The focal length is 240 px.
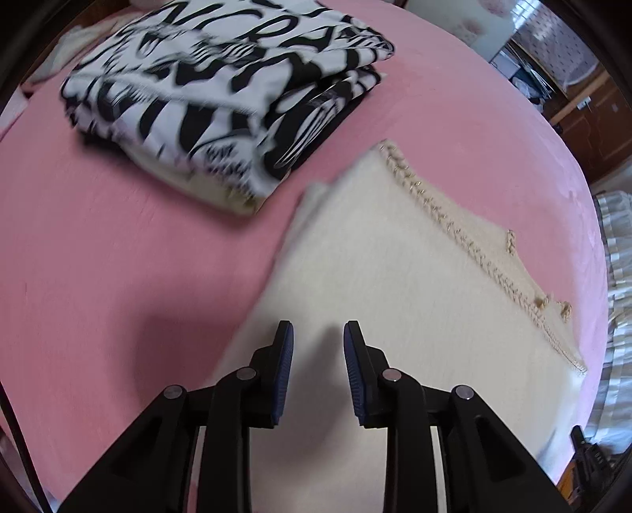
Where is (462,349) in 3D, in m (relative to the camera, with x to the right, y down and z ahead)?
(0.098, 0.053, 0.134)

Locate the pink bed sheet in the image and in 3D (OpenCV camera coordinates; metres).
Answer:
[118,257], at (-0.121, -0.007, 0.114)

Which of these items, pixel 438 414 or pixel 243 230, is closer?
pixel 438 414

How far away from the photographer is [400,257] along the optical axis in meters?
0.141

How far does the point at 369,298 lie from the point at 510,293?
0.135m

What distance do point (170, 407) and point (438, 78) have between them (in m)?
0.473

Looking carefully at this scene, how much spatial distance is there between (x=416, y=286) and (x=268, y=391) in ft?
0.351

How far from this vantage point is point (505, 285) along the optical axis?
15.5 cm

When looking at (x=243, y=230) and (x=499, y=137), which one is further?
(x=499, y=137)

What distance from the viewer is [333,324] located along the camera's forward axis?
12.5cm

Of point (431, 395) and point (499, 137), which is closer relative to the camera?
point (431, 395)

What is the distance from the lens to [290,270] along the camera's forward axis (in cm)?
12.8

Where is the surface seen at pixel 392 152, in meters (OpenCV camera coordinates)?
(0.057, -0.086, 0.160)

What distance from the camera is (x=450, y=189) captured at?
0.175 m

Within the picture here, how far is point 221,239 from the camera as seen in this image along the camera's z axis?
0.131m

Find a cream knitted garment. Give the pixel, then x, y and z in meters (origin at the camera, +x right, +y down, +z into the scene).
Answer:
(395, 284), at (0.046, 0.009, 0.136)

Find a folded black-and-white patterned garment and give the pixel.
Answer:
(221, 91)

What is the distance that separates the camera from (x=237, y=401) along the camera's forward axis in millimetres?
62

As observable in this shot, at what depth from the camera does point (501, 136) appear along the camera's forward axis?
26.1 cm

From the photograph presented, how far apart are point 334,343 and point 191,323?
3.08 inches
